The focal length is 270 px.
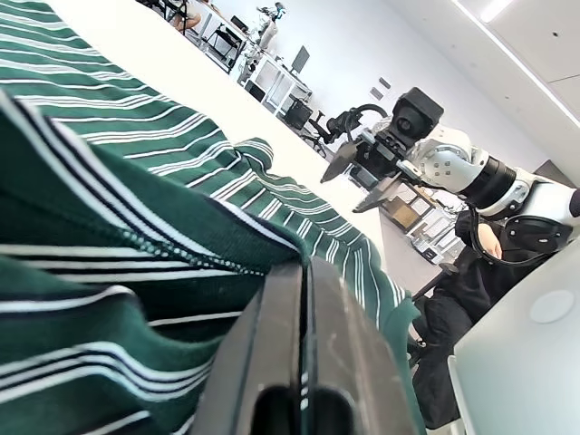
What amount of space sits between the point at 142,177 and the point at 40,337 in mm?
47

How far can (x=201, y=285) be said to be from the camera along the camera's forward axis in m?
0.08

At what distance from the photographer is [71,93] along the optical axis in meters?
0.23

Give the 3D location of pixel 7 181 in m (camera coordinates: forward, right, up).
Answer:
(0.082, -0.088, 0.017)

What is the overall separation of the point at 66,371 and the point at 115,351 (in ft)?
0.04

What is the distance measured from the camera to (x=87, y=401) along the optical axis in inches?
2.91

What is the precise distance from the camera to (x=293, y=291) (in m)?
0.07

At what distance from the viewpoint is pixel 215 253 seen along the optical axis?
3.18 inches

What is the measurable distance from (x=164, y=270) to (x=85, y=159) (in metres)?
0.03

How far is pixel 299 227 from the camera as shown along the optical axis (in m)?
0.30

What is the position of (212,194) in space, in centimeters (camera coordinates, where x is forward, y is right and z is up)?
(24.3, -7.5, 3.7)

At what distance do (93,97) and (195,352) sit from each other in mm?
285

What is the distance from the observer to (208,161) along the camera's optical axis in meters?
0.29

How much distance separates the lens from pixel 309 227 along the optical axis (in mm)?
311

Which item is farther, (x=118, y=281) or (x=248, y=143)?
(x=248, y=143)

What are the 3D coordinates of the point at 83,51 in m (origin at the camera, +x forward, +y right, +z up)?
(0.309, -0.243, 0.211)

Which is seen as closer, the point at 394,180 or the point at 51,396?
the point at 51,396

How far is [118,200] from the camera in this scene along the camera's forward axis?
7.3cm

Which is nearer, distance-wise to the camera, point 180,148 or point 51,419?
point 51,419

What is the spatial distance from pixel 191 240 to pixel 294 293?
0.04 m

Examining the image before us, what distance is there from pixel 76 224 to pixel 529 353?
0.17 m
